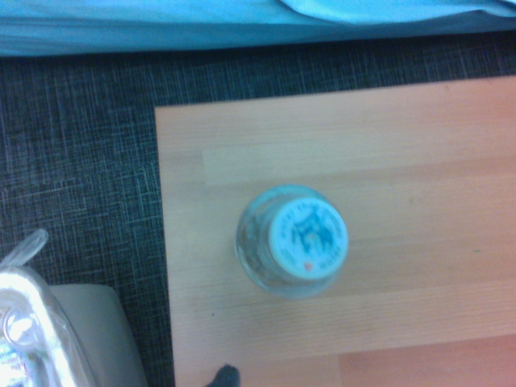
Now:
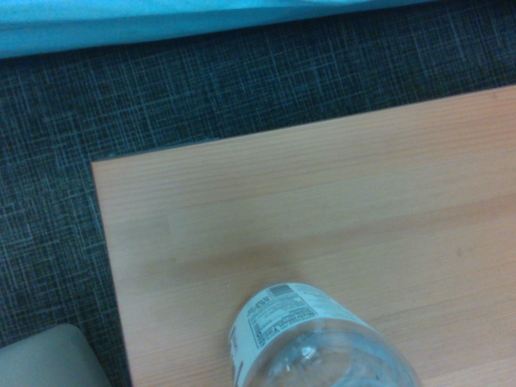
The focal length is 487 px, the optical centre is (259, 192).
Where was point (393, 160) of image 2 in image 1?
[368, 130]
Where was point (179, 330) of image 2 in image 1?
[202, 232]
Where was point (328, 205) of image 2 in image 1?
[318, 157]
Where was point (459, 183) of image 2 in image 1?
[416, 152]
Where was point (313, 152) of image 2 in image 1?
[310, 119]
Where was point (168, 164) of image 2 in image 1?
[207, 117]
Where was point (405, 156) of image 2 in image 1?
[378, 129]
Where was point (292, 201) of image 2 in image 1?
[291, 152]
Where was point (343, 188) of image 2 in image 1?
[329, 146]
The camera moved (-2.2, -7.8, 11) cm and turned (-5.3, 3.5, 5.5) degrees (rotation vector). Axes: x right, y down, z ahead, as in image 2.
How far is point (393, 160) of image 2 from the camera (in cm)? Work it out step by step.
In image 1: (368, 130)
Lens distortion: small
Corrected for the turn = (368, 130) rotated by (5.3, -3.5, -5.5) degrees = (330, 76)
Parallax in y = 76 - 160 = -84 px
Pixels from centre = 76 - 192 = -116 px
Depth = (focal length * move down - pixels from centre * move ahead) / parallax = (487 * (-7.8) - (-116) * 11) / (-84) = (-3798.6 - (-1276)) / (-84) = -2522.6 / (-84) = 30.0 cm
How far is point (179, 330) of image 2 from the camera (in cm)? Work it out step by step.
In image 1: (202, 232)
Lens distortion: small
Corrected for the turn = (202, 232) rotated by (5.3, -3.5, -5.5) degrees = (174, 194)
Parallax in y = 194 - 330 = -136 px
Pixels from centre = 194 - 192 = 2 px
Depth = (focal length * move down - pixels from centre * move ahead) / parallax = (487 * (-7.8) - 2 * 11) / (-136) = (-3798.6 - 22) / (-136) = -3820.6 / (-136) = 28.1 cm
